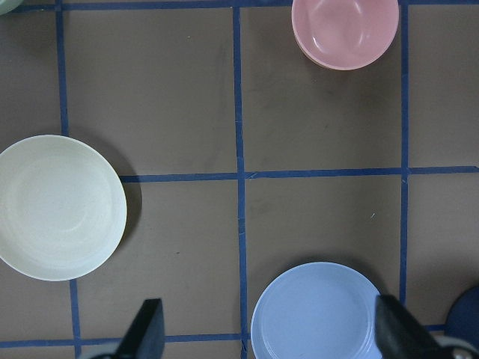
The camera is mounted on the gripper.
sideways offset the blue plate located at (317, 311) vs gripper -> 4.0 inches to the right
how far forward along the approach axis is the blue plate located at (317, 311) relative to the finger tips -> 13.4 inches
tell me up or down in the wrist image to point at the blue plate located at (317, 311) -> Down
